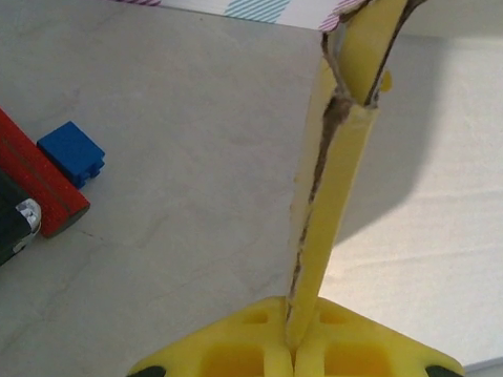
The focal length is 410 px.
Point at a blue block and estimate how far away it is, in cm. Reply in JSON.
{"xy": [69, 151], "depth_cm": 31.8}
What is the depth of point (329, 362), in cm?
7.1
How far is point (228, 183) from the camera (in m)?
0.431
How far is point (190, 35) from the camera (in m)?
0.495
